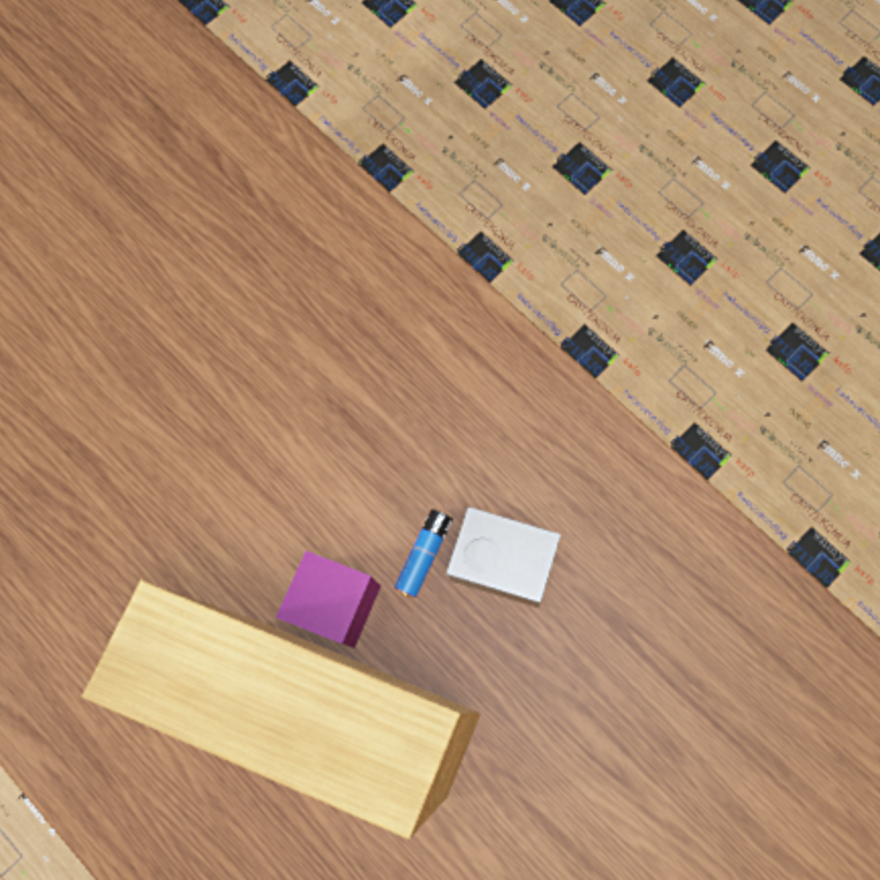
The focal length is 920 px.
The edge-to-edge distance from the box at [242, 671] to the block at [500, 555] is 80 mm.
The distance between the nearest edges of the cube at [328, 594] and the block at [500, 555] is 52 mm.
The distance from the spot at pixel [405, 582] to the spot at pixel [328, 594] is 60 mm.
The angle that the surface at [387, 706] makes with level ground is 0°.
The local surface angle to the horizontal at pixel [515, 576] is 0°.
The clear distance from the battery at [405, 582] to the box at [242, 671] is 57 mm.
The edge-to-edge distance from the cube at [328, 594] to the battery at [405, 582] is 11 mm.
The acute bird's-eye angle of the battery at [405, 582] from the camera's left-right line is 65°.
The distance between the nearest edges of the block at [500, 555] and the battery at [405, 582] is 12 mm.
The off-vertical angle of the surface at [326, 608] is 90°.
